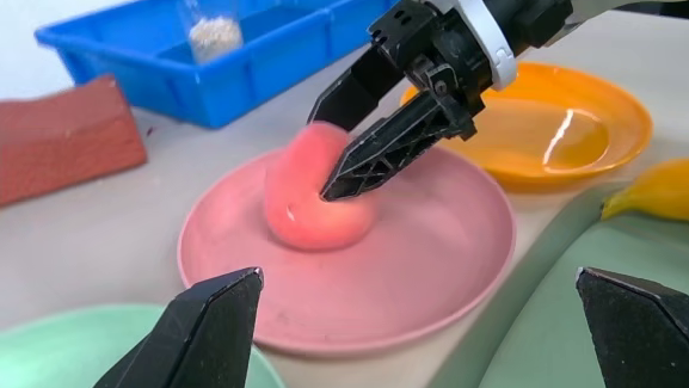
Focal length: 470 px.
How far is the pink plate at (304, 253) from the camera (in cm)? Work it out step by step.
Physical size: about 18.3 cm
Opposite edges: (177, 255), (512, 250)
Size in pixels = sqrt((512 - 177)^2 + (255 - 250)^2) = 335 px
Distance from the camera = focal length * physical size / size in pixels = 470 * 18.3 / 335 = 25.7 cm
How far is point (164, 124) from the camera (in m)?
0.446
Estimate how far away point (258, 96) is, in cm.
44.7
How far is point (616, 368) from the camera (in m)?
0.089
